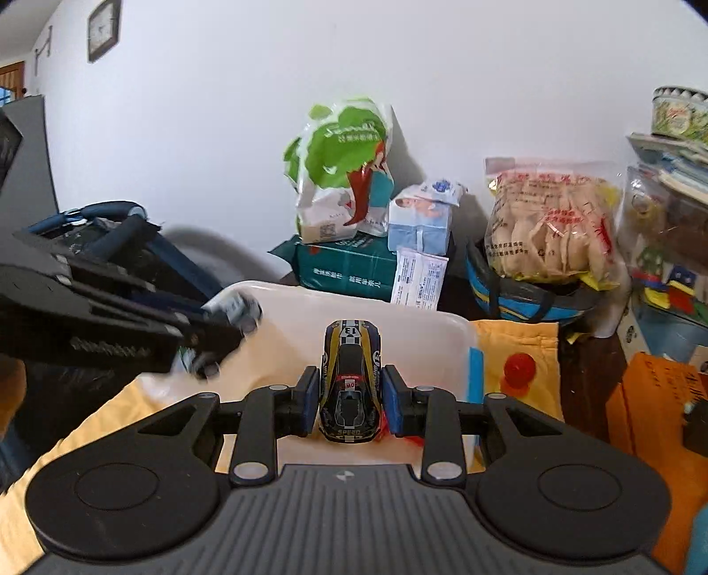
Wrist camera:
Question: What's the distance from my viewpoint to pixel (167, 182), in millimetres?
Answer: 881

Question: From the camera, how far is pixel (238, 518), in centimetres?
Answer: 4.3

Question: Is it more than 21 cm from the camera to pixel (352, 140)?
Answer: yep

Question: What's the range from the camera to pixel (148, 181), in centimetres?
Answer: 90.5

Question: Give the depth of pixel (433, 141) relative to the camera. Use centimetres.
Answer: 57.2

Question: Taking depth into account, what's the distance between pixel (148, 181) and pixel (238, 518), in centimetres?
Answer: 117.2

